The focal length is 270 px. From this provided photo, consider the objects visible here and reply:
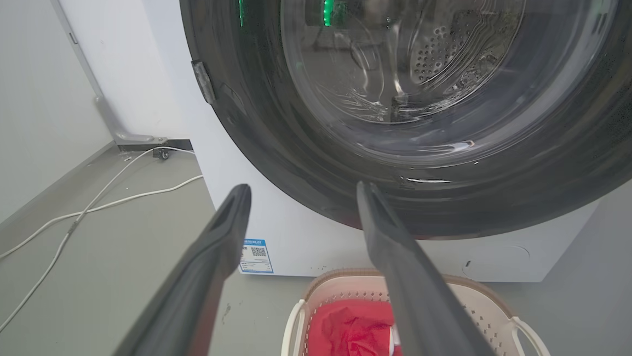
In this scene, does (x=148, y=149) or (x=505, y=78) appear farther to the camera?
(x=148, y=149)

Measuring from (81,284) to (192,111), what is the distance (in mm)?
597

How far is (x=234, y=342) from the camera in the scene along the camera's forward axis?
19.65 inches

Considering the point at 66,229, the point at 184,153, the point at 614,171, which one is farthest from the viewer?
the point at 184,153

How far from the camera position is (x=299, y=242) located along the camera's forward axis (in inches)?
19.46

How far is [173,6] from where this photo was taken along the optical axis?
0.917 feet

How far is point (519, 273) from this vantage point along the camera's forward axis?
1.646ft

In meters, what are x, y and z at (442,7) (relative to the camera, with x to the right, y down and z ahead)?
(0.145, -0.195, 0.298)

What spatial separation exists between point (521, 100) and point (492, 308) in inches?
11.31

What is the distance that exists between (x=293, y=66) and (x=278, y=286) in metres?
0.45

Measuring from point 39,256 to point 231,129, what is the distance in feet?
2.65

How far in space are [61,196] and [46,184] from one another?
0.08 meters

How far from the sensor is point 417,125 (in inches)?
14.94

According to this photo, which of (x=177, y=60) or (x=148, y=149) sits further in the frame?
(x=148, y=149)

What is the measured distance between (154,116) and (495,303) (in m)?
1.19

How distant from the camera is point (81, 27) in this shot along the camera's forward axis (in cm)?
85.4

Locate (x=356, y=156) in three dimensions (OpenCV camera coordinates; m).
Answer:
(0.054, -0.030, 0.360)

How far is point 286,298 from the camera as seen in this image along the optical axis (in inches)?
22.01

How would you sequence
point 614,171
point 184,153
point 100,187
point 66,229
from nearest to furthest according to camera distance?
point 614,171
point 66,229
point 100,187
point 184,153

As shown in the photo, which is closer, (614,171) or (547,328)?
(614,171)

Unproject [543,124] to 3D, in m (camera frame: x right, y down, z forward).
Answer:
(0.264, -0.062, 0.302)

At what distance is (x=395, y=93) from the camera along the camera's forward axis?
0.36m

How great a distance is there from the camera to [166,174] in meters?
0.99
